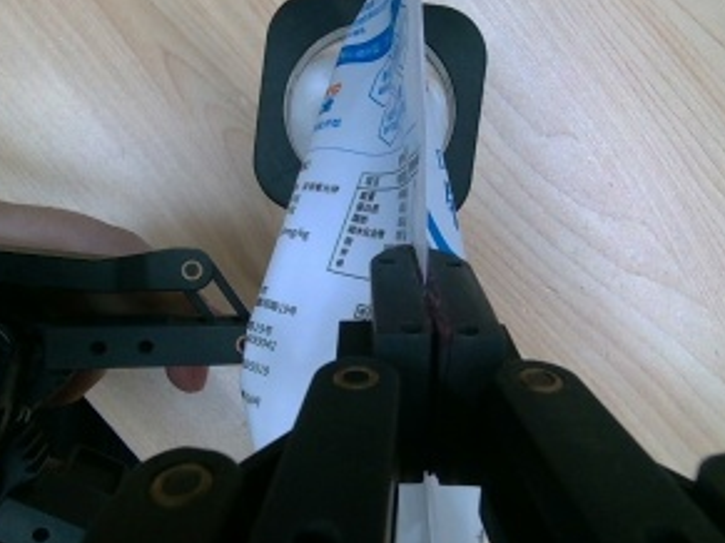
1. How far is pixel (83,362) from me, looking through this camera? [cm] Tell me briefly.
Somewhere near 12.3cm.
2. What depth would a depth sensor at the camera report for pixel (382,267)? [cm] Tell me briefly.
Depth: 9.9cm.
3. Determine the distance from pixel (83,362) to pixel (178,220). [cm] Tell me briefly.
I get 14.8cm.
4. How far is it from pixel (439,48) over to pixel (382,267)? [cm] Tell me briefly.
It comes to 10.9cm.
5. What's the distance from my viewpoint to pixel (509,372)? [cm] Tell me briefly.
About 7.5cm from the camera.
